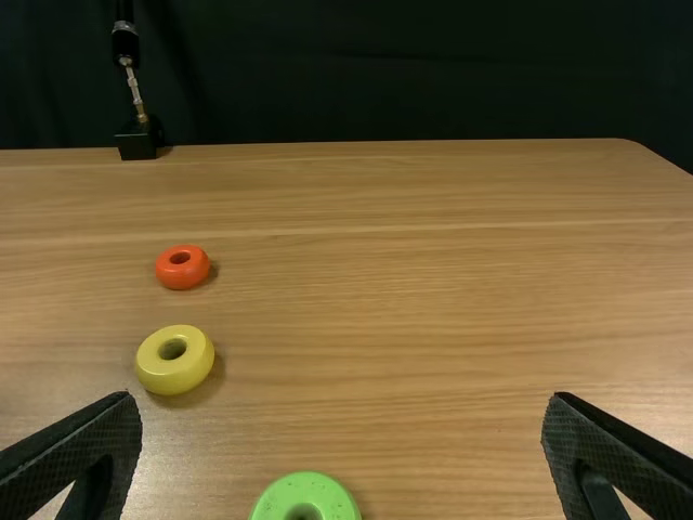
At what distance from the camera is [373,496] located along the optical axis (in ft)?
0.707

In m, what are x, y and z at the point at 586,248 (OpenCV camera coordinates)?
(0.231, -0.012, 0.390)

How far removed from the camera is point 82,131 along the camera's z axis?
699 millimetres

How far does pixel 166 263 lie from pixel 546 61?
1.917 feet

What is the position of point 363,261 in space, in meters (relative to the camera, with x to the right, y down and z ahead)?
(0.021, 0.000, 0.376)

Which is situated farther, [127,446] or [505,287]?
[505,287]

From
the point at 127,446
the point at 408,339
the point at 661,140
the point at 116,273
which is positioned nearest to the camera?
the point at 127,446

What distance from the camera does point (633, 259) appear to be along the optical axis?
1.234ft

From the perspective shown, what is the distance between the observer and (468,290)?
344 mm

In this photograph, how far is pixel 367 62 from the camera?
0.614 m

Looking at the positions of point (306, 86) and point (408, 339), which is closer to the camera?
point (408, 339)

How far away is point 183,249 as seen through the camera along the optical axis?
1.166 ft

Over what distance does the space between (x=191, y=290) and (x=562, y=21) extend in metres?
0.598

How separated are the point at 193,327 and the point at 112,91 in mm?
556

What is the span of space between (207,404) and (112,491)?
18.3 cm

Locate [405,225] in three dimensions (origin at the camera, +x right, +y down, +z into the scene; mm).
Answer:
(66, -36, 422)

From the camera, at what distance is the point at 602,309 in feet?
1.068

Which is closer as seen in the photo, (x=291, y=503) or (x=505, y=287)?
(x=291, y=503)

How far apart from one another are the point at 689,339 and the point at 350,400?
251 mm

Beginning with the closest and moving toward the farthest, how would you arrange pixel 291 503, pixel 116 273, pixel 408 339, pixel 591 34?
pixel 291 503 < pixel 408 339 < pixel 116 273 < pixel 591 34

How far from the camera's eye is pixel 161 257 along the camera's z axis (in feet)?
1.145

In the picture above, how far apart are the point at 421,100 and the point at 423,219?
0.960 ft

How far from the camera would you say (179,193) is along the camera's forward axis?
47.8cm
